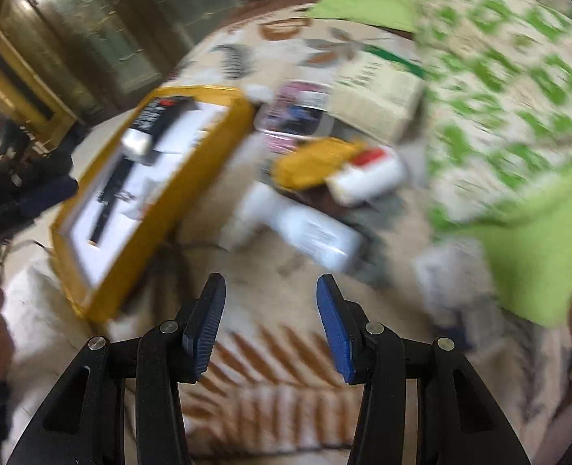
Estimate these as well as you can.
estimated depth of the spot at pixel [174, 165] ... 29 centimetres.
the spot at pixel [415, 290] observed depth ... 16 centimetres.
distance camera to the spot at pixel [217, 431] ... 15 centimetres.
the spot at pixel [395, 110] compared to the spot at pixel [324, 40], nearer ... The spot at pixel [395, 110].
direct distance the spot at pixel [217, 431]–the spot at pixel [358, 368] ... 17 centimetres.
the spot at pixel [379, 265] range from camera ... 18 centimetres.
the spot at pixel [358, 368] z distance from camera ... 7 centimetres.
